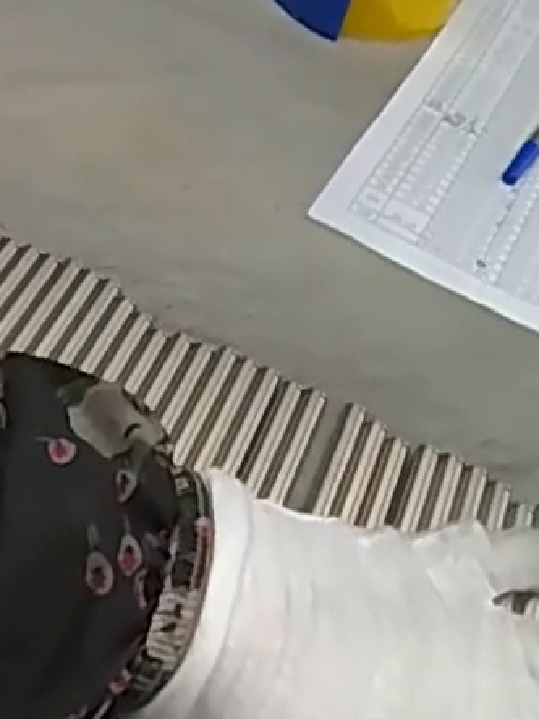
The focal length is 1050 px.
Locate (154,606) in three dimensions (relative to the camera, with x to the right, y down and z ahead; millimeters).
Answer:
(-26, 53, 238)

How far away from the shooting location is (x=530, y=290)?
411 mm

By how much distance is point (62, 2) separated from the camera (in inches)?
18.80

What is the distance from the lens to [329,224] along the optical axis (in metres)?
0.415

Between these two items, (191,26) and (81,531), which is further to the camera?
(191,26)

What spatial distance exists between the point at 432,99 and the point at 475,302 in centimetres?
11.5

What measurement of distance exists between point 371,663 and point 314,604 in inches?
0.72

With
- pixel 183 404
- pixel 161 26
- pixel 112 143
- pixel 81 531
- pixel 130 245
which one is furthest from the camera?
pixel 161 26

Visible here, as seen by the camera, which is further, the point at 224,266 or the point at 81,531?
the point at 224,266

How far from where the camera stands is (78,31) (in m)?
0.463

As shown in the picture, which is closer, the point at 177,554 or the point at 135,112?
the point at 177,554

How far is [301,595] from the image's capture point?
0.265 metres

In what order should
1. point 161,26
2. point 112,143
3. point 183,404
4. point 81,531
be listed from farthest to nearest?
point 161,26
point 112,143
point 183,404
point 81,531

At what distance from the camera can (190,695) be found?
245mm

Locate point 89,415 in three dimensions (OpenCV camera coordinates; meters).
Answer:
(-0.045, 0.014, 0.263)

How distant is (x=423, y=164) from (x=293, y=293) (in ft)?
0.319

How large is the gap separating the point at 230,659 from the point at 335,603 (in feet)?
0.110

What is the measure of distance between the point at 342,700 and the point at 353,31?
331 millimetres

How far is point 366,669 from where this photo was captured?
0.864 ft

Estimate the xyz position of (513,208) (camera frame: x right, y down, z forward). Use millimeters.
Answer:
(100, -63, 441)

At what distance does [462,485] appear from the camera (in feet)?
1.145

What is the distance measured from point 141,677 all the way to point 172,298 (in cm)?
16.1

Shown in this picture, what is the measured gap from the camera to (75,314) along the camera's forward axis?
36.3 cm
